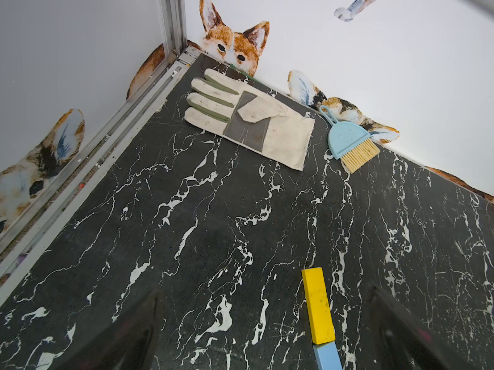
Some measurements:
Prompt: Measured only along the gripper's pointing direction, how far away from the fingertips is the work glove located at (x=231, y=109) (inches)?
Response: 14.1 in.

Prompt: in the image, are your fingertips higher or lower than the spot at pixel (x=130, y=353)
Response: Higher.

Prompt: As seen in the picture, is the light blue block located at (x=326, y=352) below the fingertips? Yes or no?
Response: Yes.

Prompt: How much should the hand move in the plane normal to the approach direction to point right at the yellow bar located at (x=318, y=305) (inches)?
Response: Right 2.9 in / down 7.8 in.

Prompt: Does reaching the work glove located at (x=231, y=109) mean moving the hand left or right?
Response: Left.

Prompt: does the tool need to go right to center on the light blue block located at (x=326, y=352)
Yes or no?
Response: Yes.

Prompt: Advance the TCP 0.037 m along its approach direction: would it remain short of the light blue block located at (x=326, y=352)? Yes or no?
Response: Yes.

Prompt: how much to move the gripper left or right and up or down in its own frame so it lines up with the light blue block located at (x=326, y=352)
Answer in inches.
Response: Right 3.1 in / down 9.1 in.

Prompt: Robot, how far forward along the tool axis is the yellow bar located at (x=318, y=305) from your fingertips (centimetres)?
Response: 12.9 cm.

